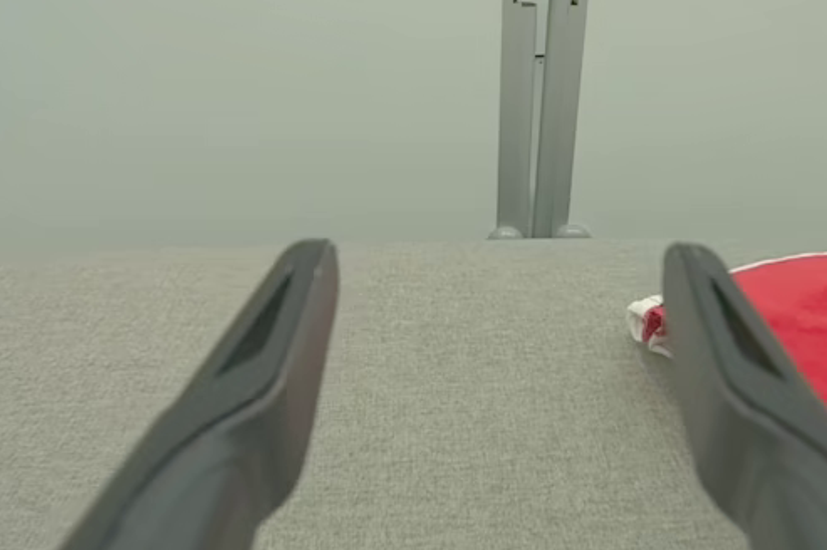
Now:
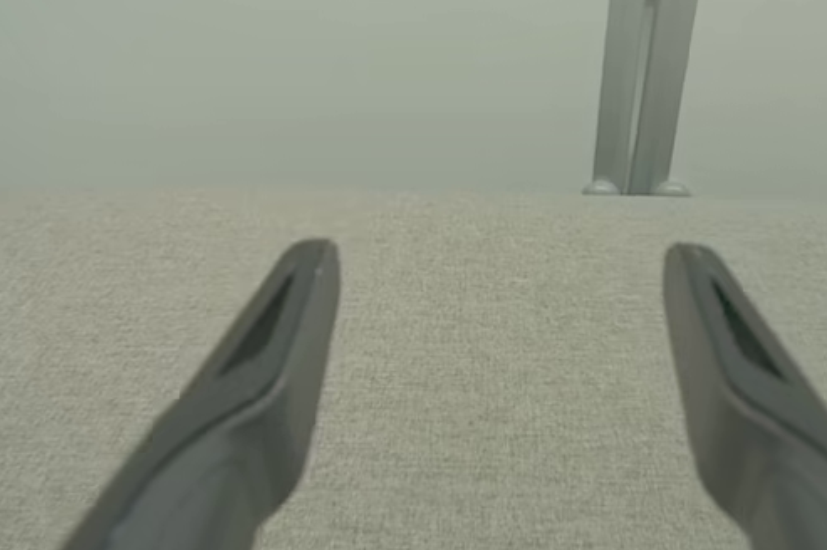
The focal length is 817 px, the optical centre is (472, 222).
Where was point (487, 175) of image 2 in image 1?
[394, 227]
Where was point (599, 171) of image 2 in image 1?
[503, 218]
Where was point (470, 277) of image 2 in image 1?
[359, 322]
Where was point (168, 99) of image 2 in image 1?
[76, 167]
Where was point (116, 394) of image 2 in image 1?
[17, 449]
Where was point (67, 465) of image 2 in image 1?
out of view
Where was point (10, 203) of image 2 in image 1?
out of view
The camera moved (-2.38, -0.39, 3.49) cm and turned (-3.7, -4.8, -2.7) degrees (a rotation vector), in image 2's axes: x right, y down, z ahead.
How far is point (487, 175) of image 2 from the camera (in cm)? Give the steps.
Same point in image 1: (394, 227)
Lens distortion: small
Without the rotation = (394, 227) rotated by (3.7, 4.8, 2.7) degrees = (464, 172)
Parallax in x = 464 − 487 = -23 px
Pixels from centre = 464 − 472 = -8 px
Depth = (focal length × move right − pixels from centre × move ahead) / parallax = (817 × (-2.38) − (-8) × 3.49) / (-23) = (-1944.46 − (-27.92)) / (-23) = -1916.54 / (-23) = 83.3 cm
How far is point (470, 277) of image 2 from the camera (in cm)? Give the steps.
Same point in image 1: (359, 322)
Lens distortion: small
Without the rotation = (359, 322) rotated by (3.7, 4.8, 2.7) degrees = (425, 264)
Parallax in x = 425 − 470 = -45 px
Pixels from centre = 425 − 472 = -47 px
Depth = (focal length × move right − pixels from centre × move ahead) / parallax = (817 × (-2.38) − (-47) × 3.49) / (-45) = (-1944.46 − (-164.03)) / (-45) = -1780.43 / (-45) = 39.6 cm
